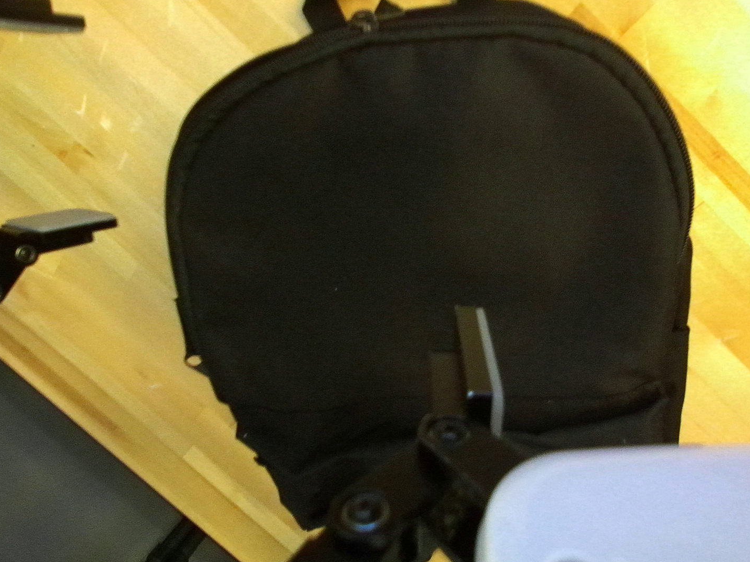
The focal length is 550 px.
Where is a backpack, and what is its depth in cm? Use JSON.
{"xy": [429, 194], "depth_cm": 30.7}
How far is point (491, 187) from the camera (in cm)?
29.9
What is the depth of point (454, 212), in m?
0.308
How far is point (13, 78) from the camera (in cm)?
46.7
